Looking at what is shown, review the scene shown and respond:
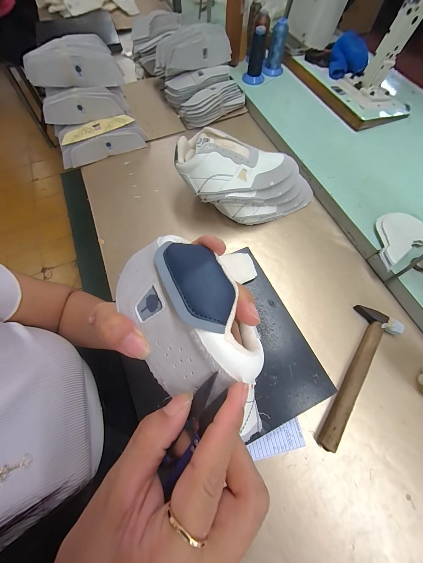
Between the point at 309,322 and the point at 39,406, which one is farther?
the point at 309,322

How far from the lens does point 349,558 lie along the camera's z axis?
27.8cm

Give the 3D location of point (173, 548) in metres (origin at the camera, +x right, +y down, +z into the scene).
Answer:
(-0.015, 0.103, 0.081)

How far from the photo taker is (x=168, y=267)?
0.14 m

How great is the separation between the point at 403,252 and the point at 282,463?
1.435 ft

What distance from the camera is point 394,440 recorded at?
327 millimetres

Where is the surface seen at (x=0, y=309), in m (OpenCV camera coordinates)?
(-0.220, 0.029, 0.218)

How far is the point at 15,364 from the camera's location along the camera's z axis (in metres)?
0.20

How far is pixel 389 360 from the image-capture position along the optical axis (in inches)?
14.48

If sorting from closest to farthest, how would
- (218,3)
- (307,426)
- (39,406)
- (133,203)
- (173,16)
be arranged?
(39,406) < (307,426) < (133,203) < (173,16) < (218,3)

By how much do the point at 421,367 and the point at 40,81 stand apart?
3.239ft

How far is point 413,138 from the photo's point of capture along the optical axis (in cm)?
56.0

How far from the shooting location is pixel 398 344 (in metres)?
0.38

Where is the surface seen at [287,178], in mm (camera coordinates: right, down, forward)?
(160, -216, 438)

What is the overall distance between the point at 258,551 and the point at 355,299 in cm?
42.1

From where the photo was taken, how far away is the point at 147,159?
1.939ft

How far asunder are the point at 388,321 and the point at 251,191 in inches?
14.02

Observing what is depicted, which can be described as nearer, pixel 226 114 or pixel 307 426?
pixel 307 426

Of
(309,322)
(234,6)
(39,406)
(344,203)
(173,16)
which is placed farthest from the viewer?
(173,16)

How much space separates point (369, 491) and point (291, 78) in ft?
3.36

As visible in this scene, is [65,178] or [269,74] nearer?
[269,74]

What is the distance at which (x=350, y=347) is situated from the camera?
377 millimetres

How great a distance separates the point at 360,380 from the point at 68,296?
48.3 cm
